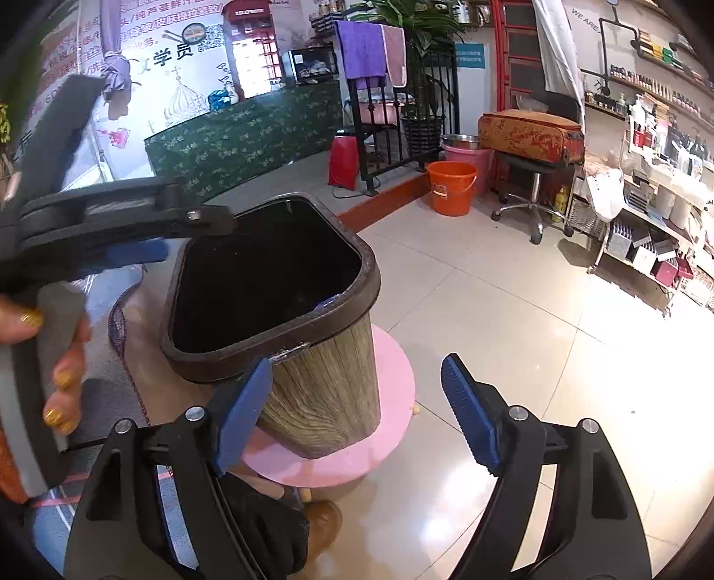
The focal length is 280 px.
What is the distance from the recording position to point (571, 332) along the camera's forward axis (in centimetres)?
75.1

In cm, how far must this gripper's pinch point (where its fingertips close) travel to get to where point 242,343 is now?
8.9

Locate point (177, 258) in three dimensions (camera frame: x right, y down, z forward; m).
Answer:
(-0.226, -0.039, 0.289)

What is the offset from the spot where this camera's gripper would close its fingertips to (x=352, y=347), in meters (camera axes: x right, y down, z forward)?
(-0.006, 0.012, 0.099)

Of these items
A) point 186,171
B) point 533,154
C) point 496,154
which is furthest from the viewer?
point 186,171

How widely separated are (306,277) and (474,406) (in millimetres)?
408

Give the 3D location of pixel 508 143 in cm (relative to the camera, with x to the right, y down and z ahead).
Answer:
(68.8, -67.1, 99.4)

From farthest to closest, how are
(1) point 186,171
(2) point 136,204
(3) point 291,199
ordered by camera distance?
(1) point 186,171 > (3) point 291,199 > (2) point 136,204

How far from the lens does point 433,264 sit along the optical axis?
1120 mm

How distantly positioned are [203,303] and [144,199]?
26.9 cm

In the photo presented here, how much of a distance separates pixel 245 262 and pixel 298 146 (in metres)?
2.200

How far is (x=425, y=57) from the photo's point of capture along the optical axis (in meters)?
1.336

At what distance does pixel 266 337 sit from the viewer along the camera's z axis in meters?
0.172

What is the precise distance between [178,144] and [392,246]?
1.784 meters

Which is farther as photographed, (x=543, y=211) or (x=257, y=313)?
(x=543, y=211)

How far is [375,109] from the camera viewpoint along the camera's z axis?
3.840ft

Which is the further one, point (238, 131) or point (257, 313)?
point (238, 131)

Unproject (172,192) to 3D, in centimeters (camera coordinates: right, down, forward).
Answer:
(-7.9, -4.2, 9.2)

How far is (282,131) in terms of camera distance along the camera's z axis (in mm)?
2041

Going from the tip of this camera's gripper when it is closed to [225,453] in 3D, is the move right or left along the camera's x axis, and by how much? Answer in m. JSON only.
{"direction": "left", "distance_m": 0.039}

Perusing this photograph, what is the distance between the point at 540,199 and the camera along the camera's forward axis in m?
1.268

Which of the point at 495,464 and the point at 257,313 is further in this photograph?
the point at 257,313

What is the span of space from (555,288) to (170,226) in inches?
47.22

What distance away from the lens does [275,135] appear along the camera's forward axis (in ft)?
6.604

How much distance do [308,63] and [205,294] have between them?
8.762 feet

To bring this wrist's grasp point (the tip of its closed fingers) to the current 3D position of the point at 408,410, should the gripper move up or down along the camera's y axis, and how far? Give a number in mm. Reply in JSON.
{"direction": "down", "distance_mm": 159}

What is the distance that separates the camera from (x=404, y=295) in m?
1.010
